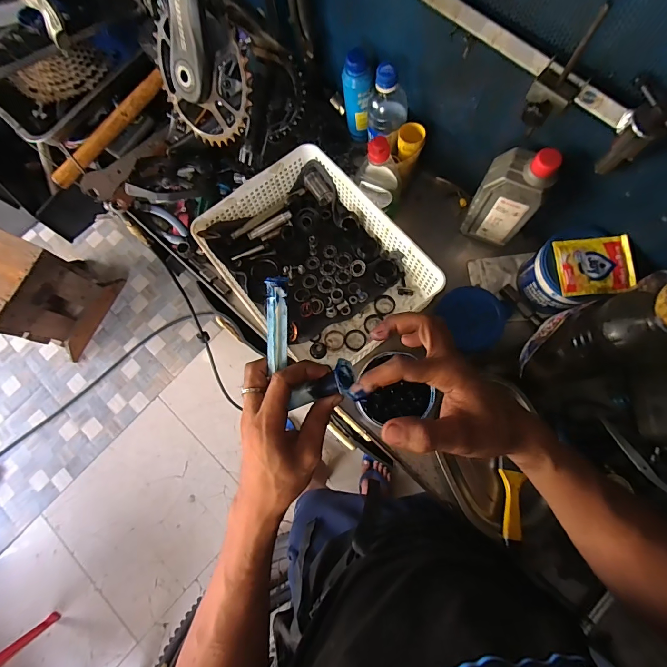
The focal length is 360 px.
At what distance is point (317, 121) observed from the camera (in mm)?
635

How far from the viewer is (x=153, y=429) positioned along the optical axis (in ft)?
4.655

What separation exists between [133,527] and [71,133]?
1307 mm

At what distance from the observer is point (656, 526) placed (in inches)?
11.44

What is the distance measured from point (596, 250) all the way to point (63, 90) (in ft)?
2.895

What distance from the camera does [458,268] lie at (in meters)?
0.603

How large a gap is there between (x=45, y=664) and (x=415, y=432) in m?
1.812

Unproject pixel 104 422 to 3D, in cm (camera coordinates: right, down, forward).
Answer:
(-91.4, 35.5, 143.6)

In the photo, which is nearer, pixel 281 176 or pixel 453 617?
pixel 453 617

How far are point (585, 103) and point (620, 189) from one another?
0.444 ft

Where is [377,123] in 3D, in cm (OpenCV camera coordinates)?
(7.0, -33.2, 56.8)

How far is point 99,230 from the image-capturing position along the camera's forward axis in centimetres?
161.8

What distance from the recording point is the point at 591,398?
542mm

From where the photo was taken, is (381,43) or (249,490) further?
(381,43)

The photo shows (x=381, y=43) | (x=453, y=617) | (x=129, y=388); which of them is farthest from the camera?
(x=129, y=388)

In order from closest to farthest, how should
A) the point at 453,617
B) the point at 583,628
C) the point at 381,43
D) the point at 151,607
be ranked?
the point at 453,617, the point at 583,628, the point at 381,43, the point at 151,607

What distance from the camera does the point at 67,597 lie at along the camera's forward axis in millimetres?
1298

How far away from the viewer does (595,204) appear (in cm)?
48.5

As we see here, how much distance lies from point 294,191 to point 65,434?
141.8 cm

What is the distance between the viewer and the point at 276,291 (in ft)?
1.005

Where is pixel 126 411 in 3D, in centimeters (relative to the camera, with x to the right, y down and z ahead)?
(-83.2, 31.3, 144.6)

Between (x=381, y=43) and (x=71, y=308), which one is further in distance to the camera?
(x=71, y=308)

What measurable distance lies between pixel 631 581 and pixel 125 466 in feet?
5.093
